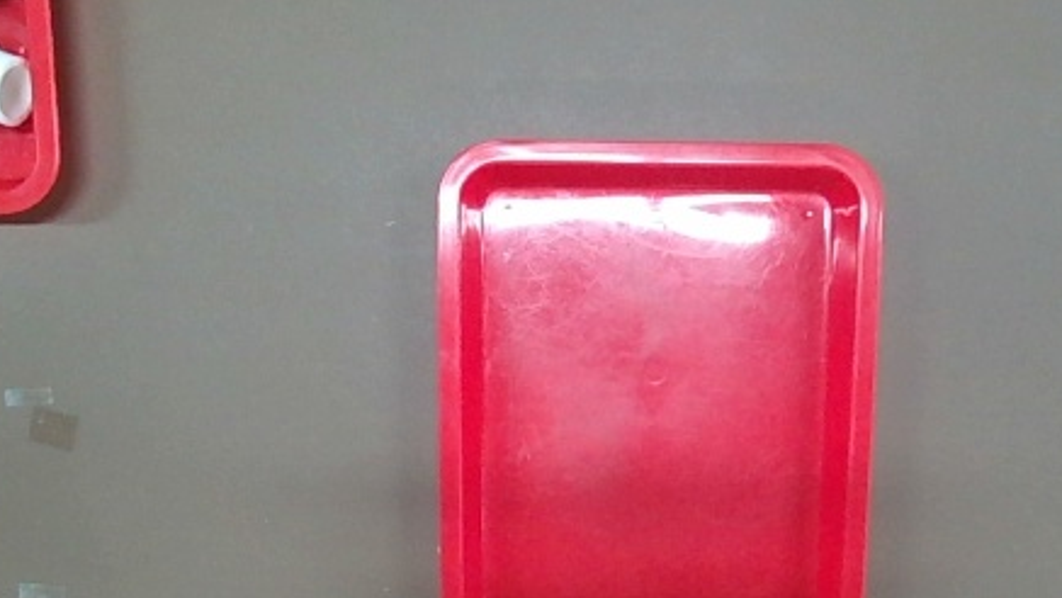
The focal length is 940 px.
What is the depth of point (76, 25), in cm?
57.1
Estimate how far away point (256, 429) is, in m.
0.60
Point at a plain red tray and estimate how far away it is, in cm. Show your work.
Location: (659, 309)
Edge pixels: (443, 413), (871, 413)
Apparent size = 871 - 443 = 428 px
Real size ≈ 26.1 cm
Distance = focal length · real size / apparent size = 940 · 26.1 / 428 = 57.3 cm
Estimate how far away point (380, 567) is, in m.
0.62
